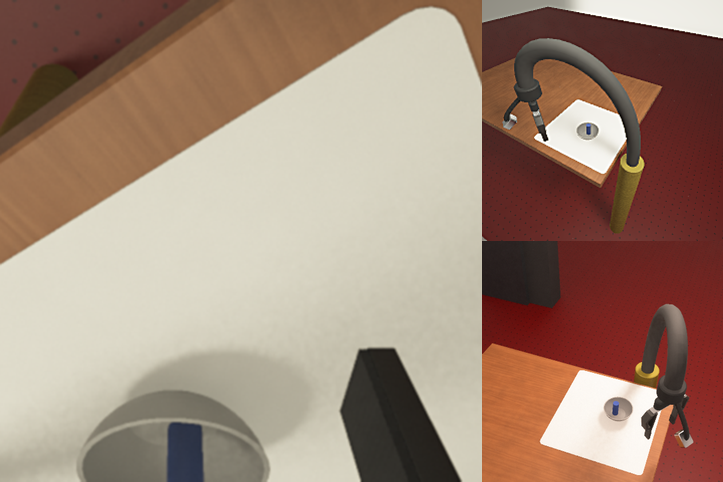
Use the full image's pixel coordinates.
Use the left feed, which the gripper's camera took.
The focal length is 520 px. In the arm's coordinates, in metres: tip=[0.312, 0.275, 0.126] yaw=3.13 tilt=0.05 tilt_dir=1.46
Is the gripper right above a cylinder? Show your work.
Cylinder: pixel (185, 453)
Spot straight below the gripper: (147, 124)
Error right in the picture ≈ 0.018 m
Error up in the picture ≈ -0.174 m
Picture right, in the arm's axes = (cos(yaw), sin(yaw)) = (cos(3.13), sin(3.13)) = (-1.000, 0.012)
Picture up, in the arm's axes = (-sin(yaw), cos(yaw)) = (-0.012, -1.000)
Move = error right * picture right + error up * picture up = 0.018 * (-1.000, 0.012) + (-0.174) * (-0.012, -1.000) = (-0.016, 0.174) m
New position = tip + move = (0.312, 0.275) + (-0.016, 0.174) = (0.296, 0.449) m
Length of the move = sqrt((-0.016)^2 + 0.174^2) = 0.175 m
Lined up (within 0.02 m)? 0.175 >= 0.02, so no
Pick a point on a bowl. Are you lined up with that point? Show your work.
Bowl: pixel (149, 441)
Spot straight below the gripper: (147, 124)
Error right in the picture ≈ -0.003 m
Error up in the picture ≈ -0.197 m
Picture right, in the arm's axes = (cos(yaw), sin(yaw)) = (cos(3.13), sin(3.13)) = (-1.000, 0.012)
Picture up, in the arm's axes = (-sin(yaw), cos(yaw)) = (-0.012, -1.000)
Move = error right * picture right + error up * picture up = -0.003 * (-1.000, 0.012) + (-0.197) * (-0.012, -1.000) = (0.005, 0.197) m
New position = tip + move = (0.312, 0.275) + (0.005, 0.197) = (0.317, 0.472) m
Length of the move = sqrt(0.005^2 + 0.197^2) = 0.197 m
Lined up (within 0.02 m)? 0.197 >= 0.02, so no
